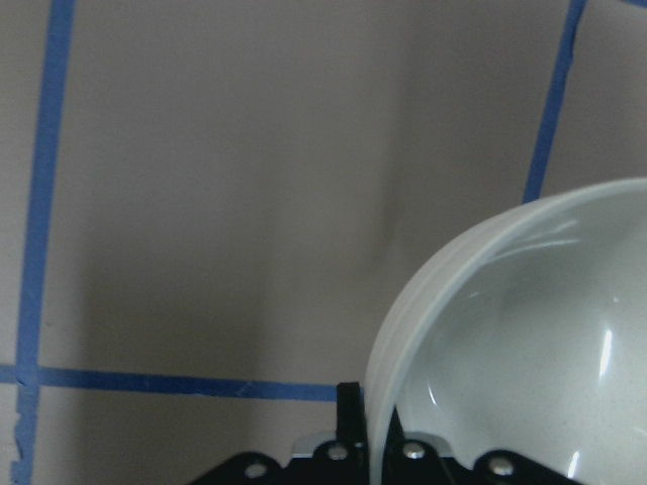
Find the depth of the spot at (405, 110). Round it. Roughly 20 centimeters.
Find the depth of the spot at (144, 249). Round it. Roughly 19 centimeters.
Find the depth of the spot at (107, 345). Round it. Roughly 19 centimeters.
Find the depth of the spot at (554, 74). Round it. Roughly 21 centimeters.
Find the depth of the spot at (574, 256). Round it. Roughly 18 centimeters.
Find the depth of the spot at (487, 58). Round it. Roughly 20 centimeters.
